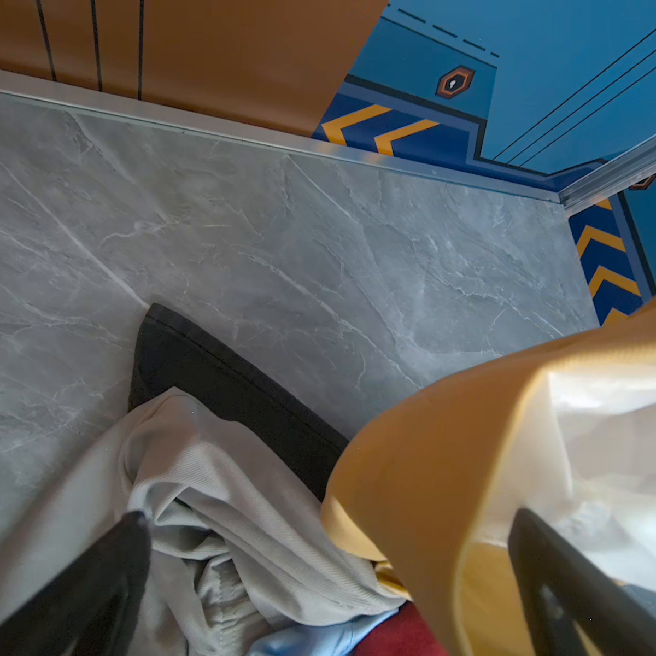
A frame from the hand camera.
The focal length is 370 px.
Question: Move the end effector until it points at the beige-grey cloth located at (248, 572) — how far in each direction, sideways and vertical?
Answer: 55 millimetres left, then 167 millimetres down

Question: Along the gripper's pointing direction, would the beige-grey cloth lie beyond a 40 millimetres advance? Write 1 for yes and 0 for no.
Answer: 1

